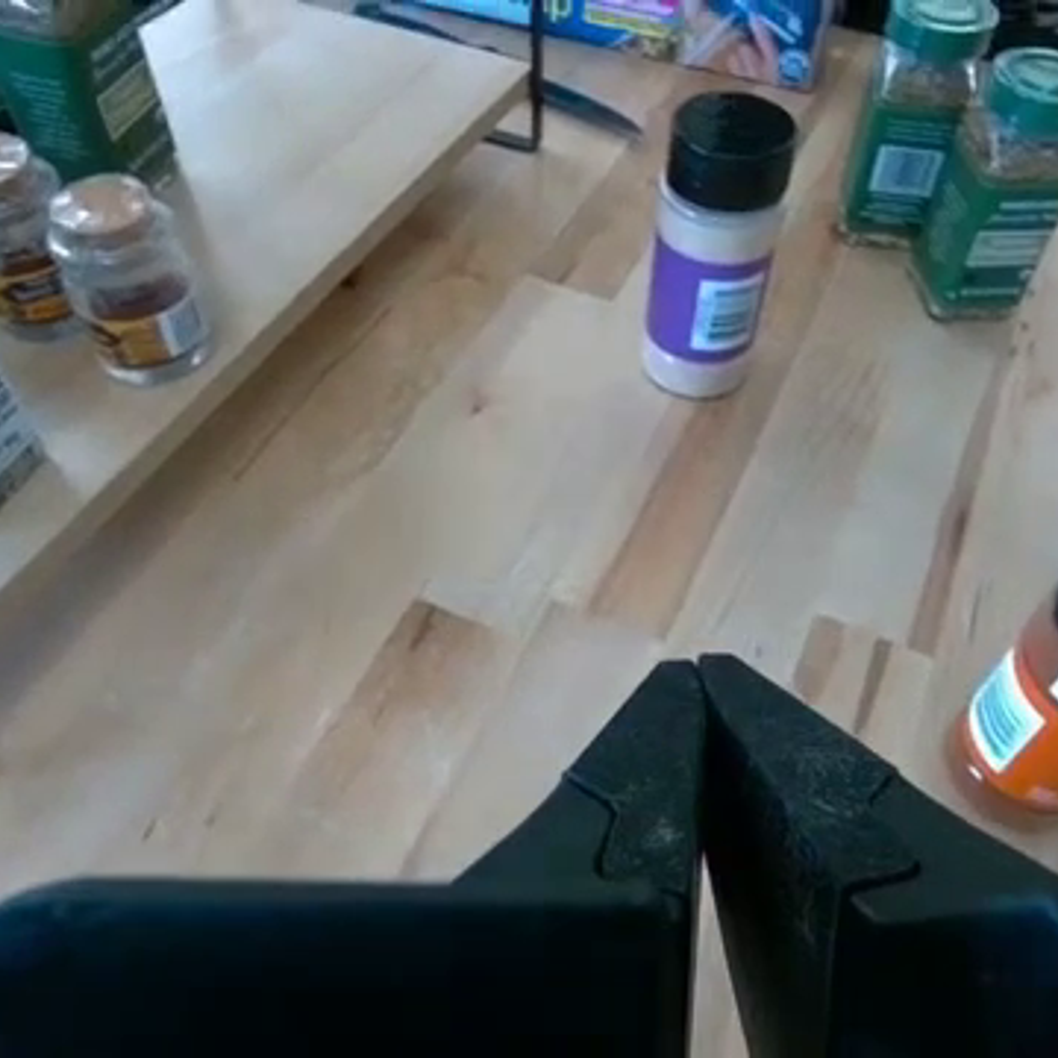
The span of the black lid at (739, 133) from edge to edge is 42 mm.
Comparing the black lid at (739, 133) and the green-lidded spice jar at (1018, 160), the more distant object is the green-lidded spice jar.
